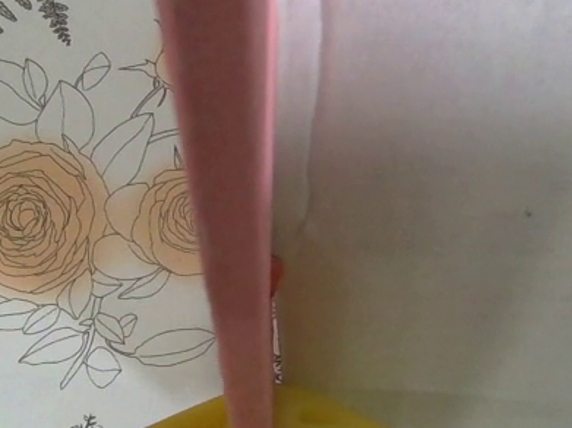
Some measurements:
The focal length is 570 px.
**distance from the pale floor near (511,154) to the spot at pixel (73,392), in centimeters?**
11.9 cm

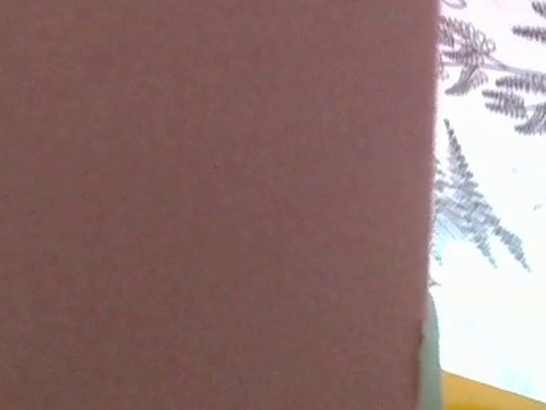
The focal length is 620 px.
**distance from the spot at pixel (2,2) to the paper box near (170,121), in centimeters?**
1.5 cm

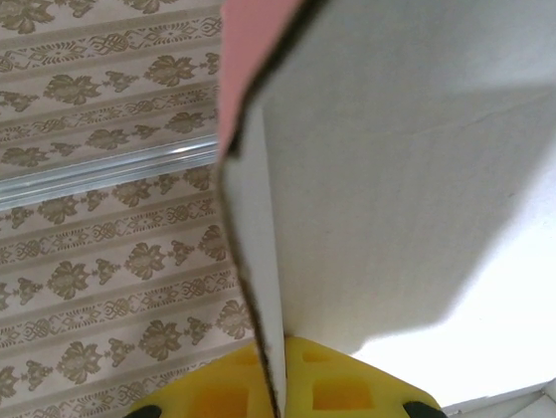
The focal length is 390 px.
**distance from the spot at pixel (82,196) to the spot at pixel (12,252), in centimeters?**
15.2 cm

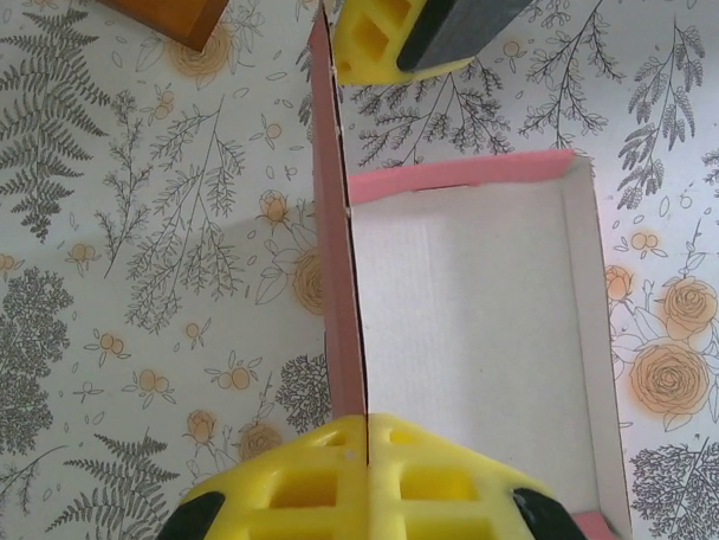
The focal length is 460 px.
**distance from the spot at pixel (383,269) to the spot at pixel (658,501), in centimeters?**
19.2 cm

